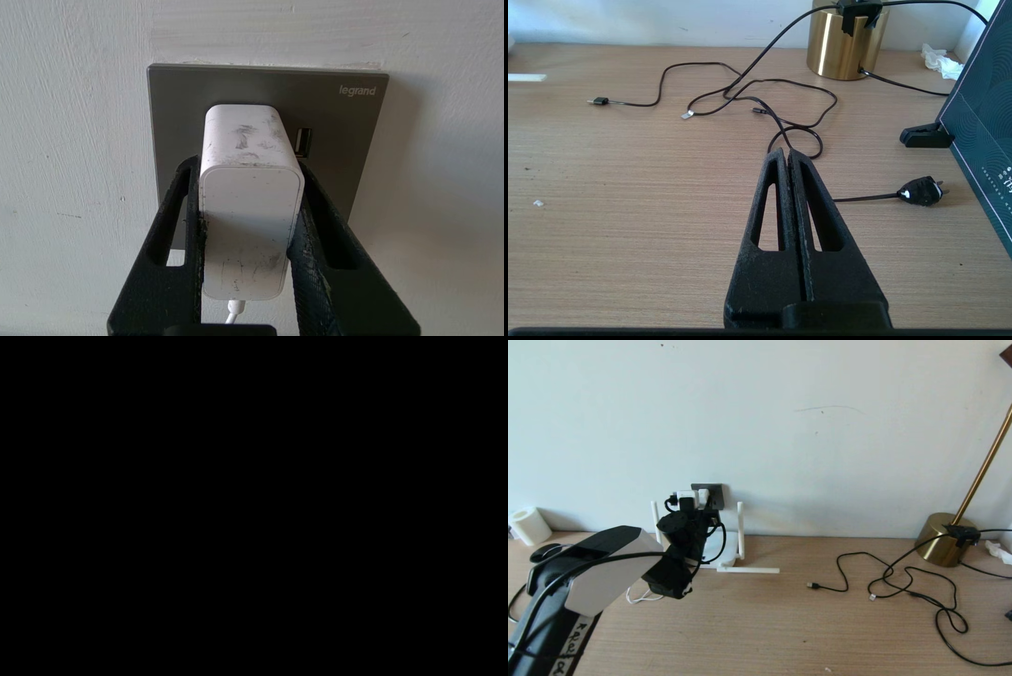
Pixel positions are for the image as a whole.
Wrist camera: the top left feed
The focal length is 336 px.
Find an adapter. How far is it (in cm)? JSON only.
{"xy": [250, 197], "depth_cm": 9.7}
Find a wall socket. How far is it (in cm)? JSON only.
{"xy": [192, 96], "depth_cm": 13.1}
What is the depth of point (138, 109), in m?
0.14
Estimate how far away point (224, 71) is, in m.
0.13
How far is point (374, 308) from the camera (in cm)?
6.9
